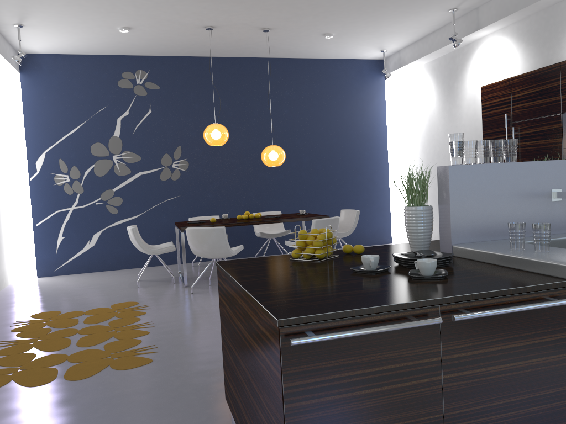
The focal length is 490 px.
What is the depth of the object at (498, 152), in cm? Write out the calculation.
Edge pixels: (497, 139), (497, 162)
Actual span ≈ 12.0 cm
Span in the image = 162 - 139 = 23 px
Distance from the camera = focal length · actual span / span in the image = 490 · 12.0 / 23 = 255.7 cm
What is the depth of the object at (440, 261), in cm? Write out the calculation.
Edge pixels: (396, 262), (453, 260)
Actual span ≈ 25.8 cm
Span in the image = √((453 - 396)² + (262 - 260)²) = 57 px
Distance from the camera = focal length · actual span / span in the image = 490 · 25.8 / 57 = 221.8 cm
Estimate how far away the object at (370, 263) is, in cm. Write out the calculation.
Edge pixels: (351, 267), (390, 267)
Actual span ≈ 17.2 cm
Span in the image = 390 - 351 = 39 px
Distance from the camera = focal length · actual span / span in the image = 490 · 17.2 / 39 = 216.1 cm
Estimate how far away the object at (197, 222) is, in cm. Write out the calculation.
Edge pixels: (188, 222), (207, 221)
Actual span ≈ 27.8 cm
Span in the image = √((207 - 188)² + (222 - 221)²) = 19 px
Distance from the camera = focal length · actual span / span in the image = 490 · 27.8 / 19 = 716.9 cm
